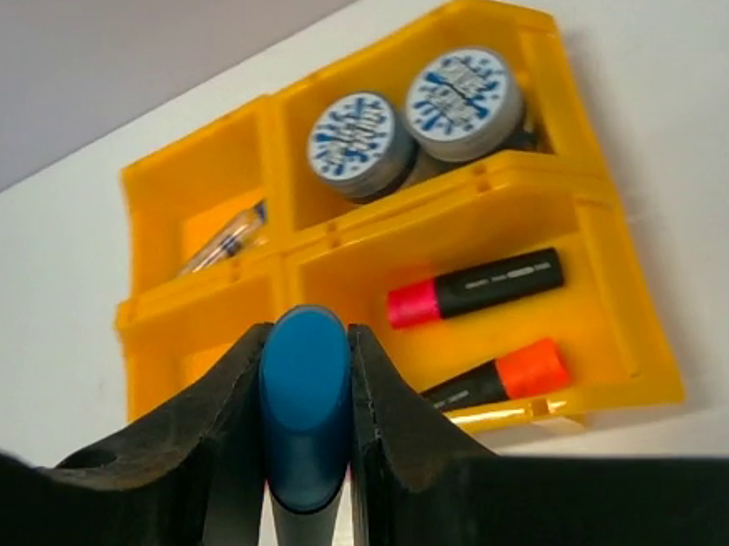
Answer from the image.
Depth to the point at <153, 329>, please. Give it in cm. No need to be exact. 44 cm
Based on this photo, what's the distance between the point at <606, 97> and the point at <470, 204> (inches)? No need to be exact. 5 in
